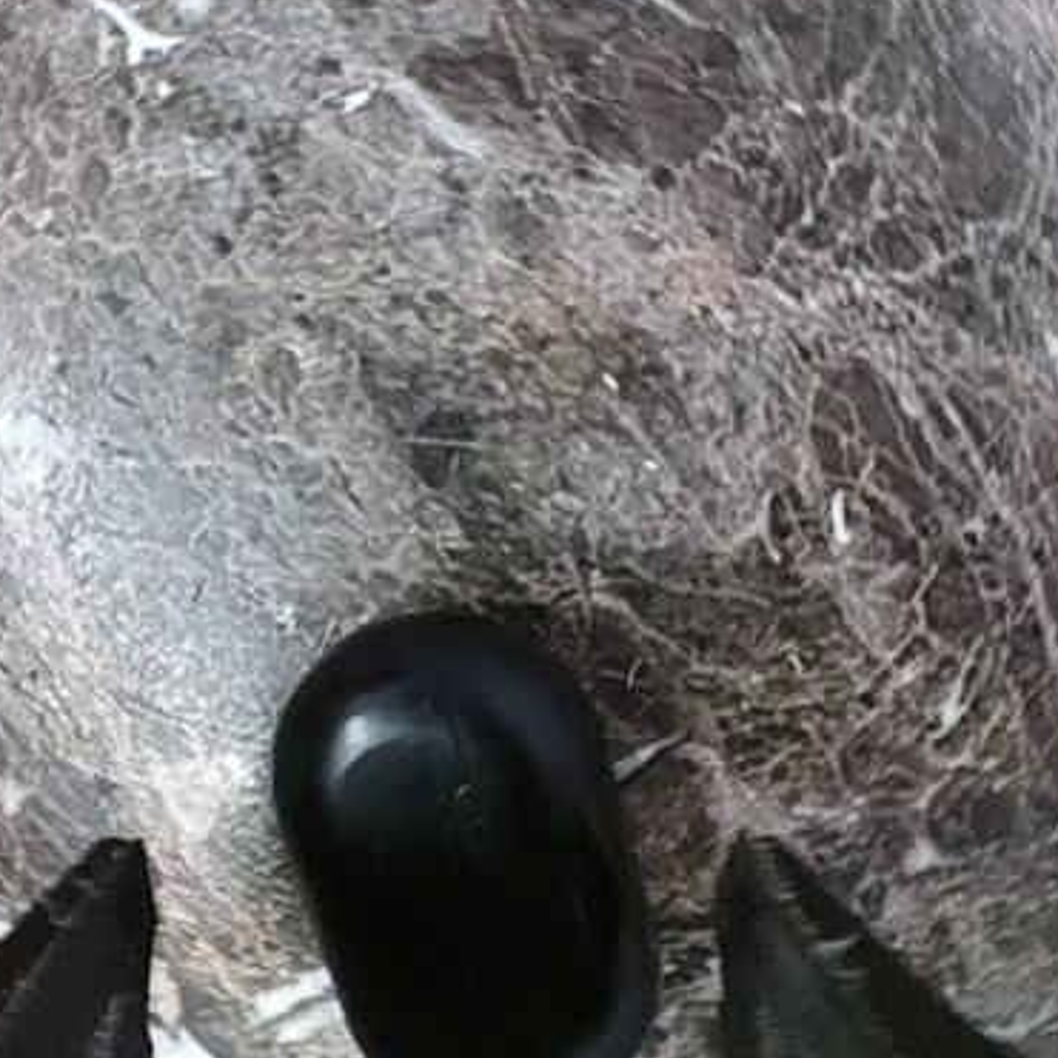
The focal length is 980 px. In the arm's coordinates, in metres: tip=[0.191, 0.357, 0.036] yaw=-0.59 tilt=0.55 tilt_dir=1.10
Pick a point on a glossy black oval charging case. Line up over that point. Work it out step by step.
Glossy black oval charging case: pixel (449, 817)
Where the gripper would land: (438, 882)
Offset right in the image ≈ 0.002 m
Offset up in the image ≈ 0.008 m
Image right, in the arm's axes = (cos(yaw), sin(yaw)) = (cos(-0.59), sin(-0.59)) = (0.831, -0.556)
Image up, in the arm's axes = (-sin(yaw), cos(yaw)) = (0.556, 0.831)
Move = offset right · image right + offset up · image up = 0.002 · (0.831, -0.556) + 0.008 · (0.556, 0.831) = (0.006, 0.006) m
Goal = tip + move = (0.191, 0.357) + (0.006, 0.006) = (0.197, 0.363) m
Distance to move = √(0.006² + 0.006²) = 0.008 m
Lined up to begin with (within 0.02 m)? 0.008 < 0.02, so yes
